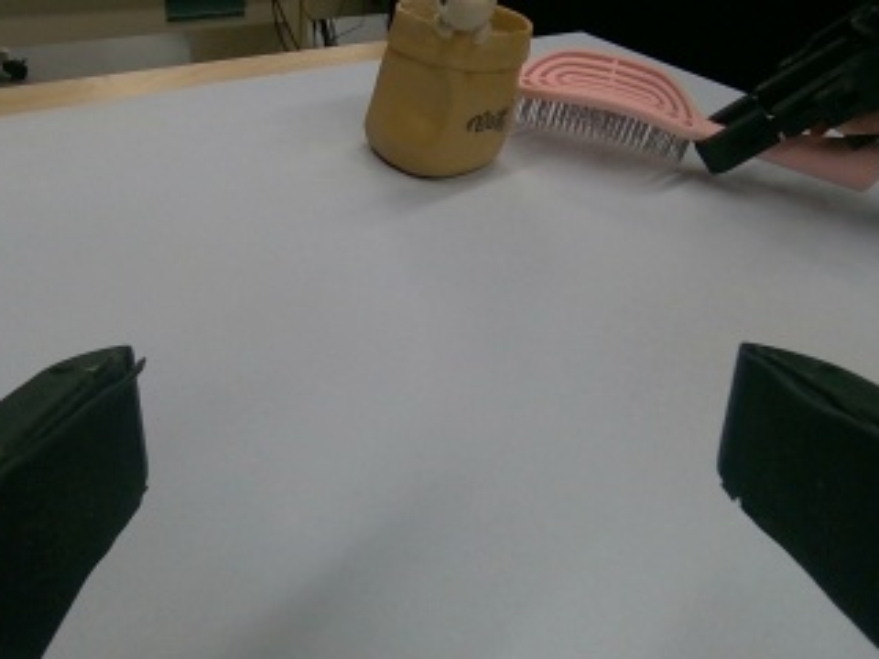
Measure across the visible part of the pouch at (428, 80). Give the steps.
Real size: about 7.6 cm
Endpoints: (379, 67), (514, 105)
Apparent size = sqrt((514 - 379)^2 + (105 - 67)^2) = 140 px
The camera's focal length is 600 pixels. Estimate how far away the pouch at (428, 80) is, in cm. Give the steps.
Depth = focal length * real size / apparent size = 600 * 7.6 / 140 = 32.6 cm
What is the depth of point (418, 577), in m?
0.156
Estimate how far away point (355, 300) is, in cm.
24.3
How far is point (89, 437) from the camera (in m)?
0.073
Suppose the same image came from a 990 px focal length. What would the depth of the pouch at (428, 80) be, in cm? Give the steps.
Depth = focal length * real size / apparent size = 990 * 7.6 / 140 = 53.7 cm
